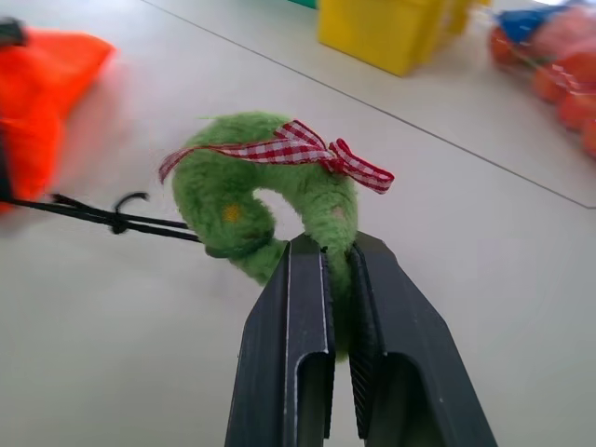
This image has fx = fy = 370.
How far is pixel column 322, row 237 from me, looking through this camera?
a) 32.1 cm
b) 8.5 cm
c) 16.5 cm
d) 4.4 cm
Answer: b
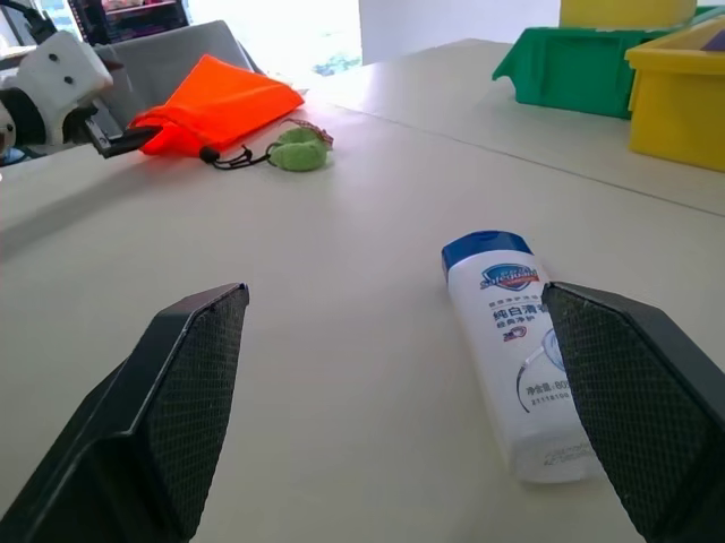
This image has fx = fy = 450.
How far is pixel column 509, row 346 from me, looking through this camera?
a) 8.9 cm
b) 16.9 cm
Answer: b
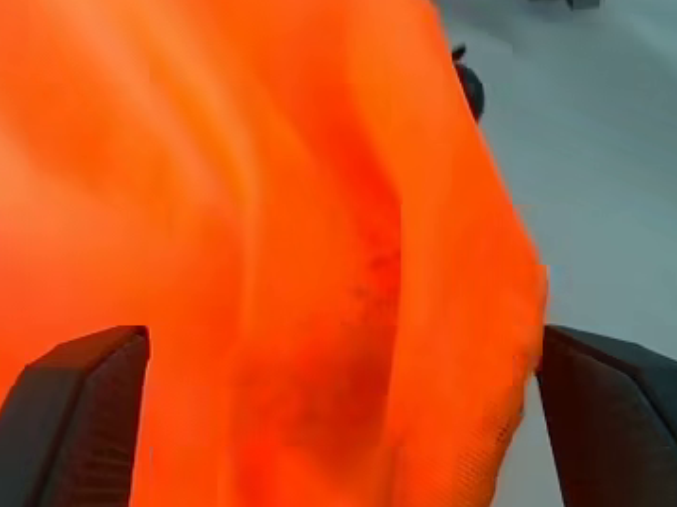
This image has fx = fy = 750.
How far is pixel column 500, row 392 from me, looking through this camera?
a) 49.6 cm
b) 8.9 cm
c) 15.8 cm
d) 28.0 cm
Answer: b
